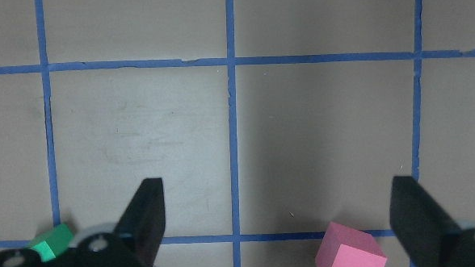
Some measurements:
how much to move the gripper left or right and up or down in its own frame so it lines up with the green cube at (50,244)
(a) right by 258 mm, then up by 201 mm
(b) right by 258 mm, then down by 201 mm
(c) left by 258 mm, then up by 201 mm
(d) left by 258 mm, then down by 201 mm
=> (d) left by 258 mm, then down by 201 mm
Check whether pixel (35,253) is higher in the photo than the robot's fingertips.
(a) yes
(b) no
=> (b) no
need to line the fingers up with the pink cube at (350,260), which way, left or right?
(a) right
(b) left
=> (a) right
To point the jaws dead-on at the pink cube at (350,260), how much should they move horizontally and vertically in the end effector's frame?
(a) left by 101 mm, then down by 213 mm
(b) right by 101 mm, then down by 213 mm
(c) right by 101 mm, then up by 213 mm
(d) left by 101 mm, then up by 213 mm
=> (b) right by 101 mm, then down by 213 mm
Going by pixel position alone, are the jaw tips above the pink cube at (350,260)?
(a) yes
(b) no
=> (a) yes
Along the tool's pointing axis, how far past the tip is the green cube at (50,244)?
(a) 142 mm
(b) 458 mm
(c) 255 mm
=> (c) 255 mm
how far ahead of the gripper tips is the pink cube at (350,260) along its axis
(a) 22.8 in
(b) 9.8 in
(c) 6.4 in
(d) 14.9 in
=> (b) 9.8 in
